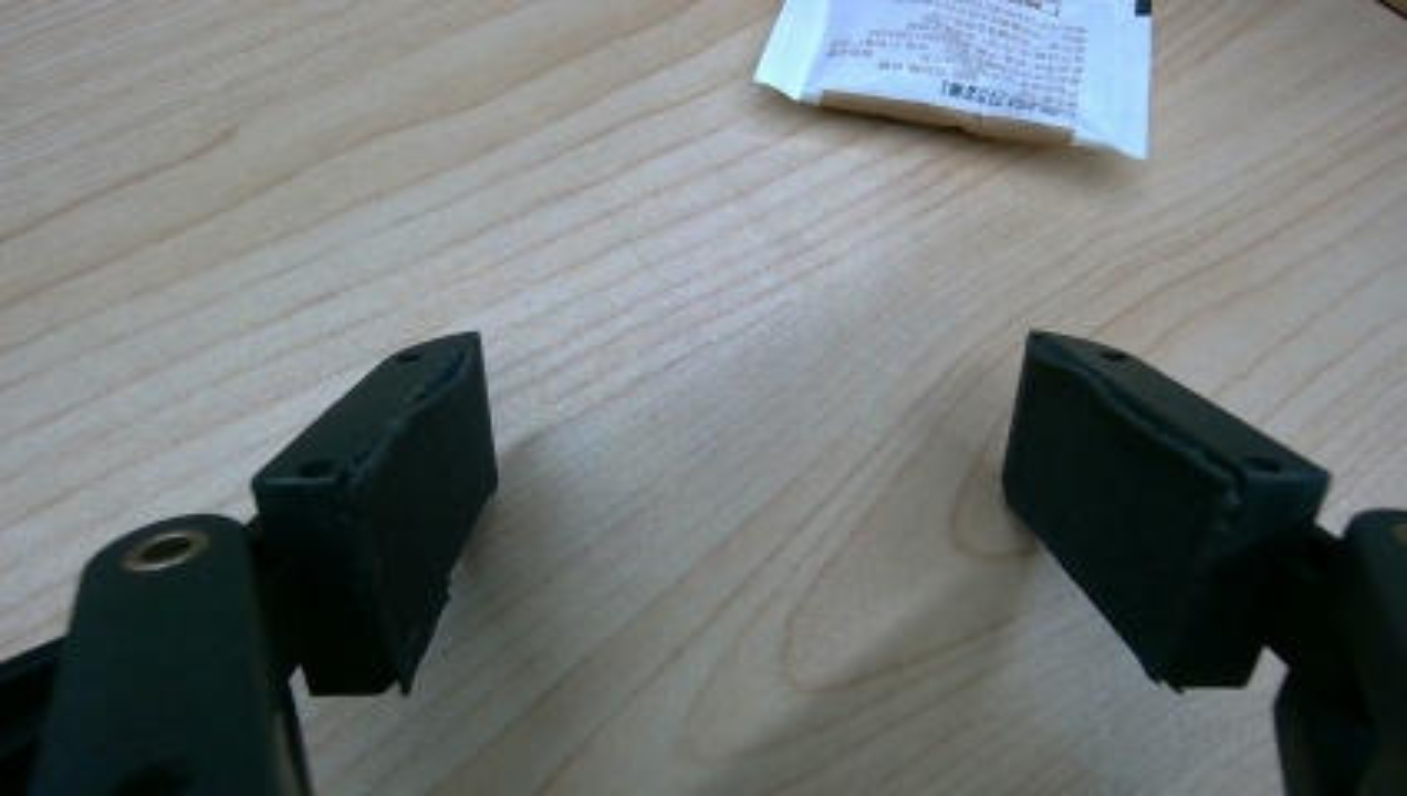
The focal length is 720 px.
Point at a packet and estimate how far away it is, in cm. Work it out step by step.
Location: (1023, 71)
Edge pixels: (758, 79), (1146, 79)
Apparent size = 1146 - 758 = 388 px
Physical size ~ 6.8 cm
Distance from the camera = focal length * physical size / apparent size = 720 * 6.8 / 388 = 12.6 cm
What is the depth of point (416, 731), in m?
0.089
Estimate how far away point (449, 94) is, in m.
0.133
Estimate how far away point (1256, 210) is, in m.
0.124
